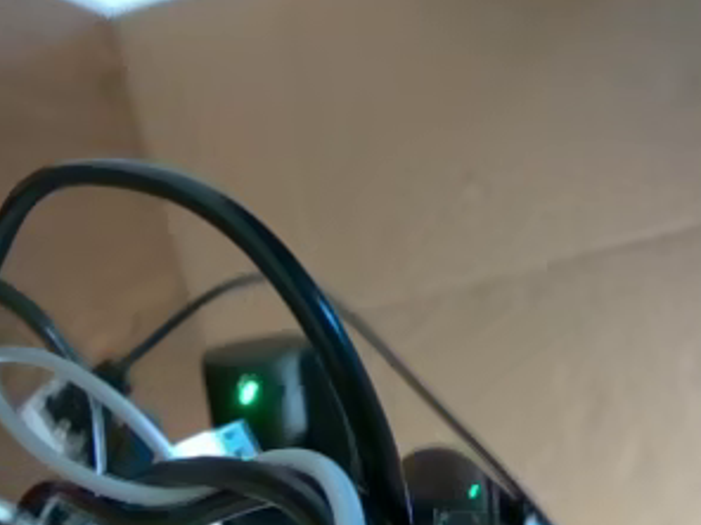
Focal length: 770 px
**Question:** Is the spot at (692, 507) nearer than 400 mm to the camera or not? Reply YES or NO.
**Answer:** NO

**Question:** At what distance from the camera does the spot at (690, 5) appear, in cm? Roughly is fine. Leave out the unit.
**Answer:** 83

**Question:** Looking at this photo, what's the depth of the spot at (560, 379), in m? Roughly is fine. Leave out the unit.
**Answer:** 0.92

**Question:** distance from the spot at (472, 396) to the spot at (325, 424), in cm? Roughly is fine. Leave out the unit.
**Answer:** 61

